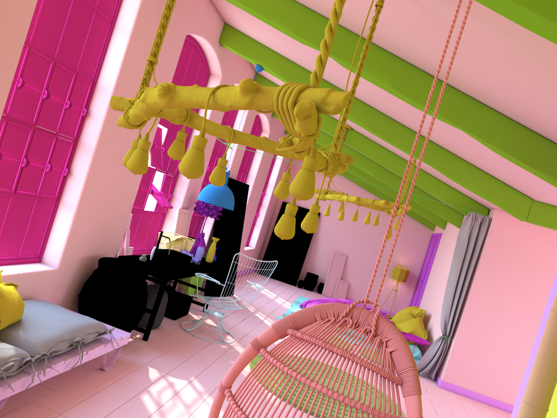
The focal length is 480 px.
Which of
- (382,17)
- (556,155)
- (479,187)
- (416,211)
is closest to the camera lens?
(382,17)

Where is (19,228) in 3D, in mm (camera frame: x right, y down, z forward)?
(-2284, 126, 4261)

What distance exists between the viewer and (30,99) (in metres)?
3.91

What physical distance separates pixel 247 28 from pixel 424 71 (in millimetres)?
2912

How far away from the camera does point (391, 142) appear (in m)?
6.20

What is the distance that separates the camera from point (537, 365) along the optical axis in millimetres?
2554

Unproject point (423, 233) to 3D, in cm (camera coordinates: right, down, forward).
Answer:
(406, 52, 1351)

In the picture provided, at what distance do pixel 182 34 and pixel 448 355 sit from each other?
20.0 ft

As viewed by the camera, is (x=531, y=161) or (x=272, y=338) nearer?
(x=272, y=338)

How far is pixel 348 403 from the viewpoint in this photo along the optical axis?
1.55m

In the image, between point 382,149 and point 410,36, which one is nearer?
point 410,36

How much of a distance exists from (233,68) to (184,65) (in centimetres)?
129

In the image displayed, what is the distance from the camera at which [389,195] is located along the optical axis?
11882mm

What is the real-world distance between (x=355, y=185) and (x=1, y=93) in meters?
11.3

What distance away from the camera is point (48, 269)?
4.50 metres

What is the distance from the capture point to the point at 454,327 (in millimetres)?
7790

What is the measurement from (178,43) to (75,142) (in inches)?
69.3

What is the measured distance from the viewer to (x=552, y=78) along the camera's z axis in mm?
3081

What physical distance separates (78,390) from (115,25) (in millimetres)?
3327

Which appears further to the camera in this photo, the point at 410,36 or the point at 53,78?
the point at 53,78

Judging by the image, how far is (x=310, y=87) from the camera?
5.59ft

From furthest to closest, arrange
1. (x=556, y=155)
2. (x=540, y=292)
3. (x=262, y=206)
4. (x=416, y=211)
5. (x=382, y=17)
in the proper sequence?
(x=262, y=206) > (x=416, y=211) > (x=540, y=292) > (x=556, y=155) > (x=382, y=17)

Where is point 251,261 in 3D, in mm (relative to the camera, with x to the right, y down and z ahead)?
(-743, 1295, 13315)
